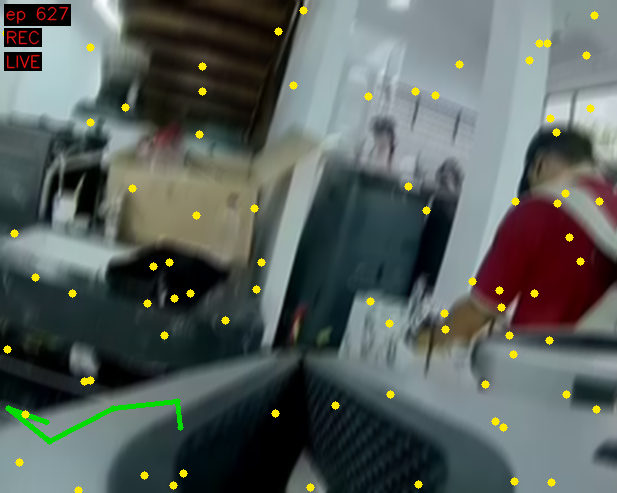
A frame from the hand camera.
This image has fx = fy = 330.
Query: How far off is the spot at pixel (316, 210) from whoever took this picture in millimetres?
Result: 1616 millimeters
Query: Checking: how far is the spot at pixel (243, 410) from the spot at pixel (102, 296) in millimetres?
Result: 708 millimeters
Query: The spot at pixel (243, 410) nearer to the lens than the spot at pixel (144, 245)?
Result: yes
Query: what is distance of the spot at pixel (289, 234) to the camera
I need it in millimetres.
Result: 1431 millimeters
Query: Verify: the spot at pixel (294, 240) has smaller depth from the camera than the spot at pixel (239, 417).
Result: no
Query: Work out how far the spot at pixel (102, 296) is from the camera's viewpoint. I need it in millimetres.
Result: 650 millimeters
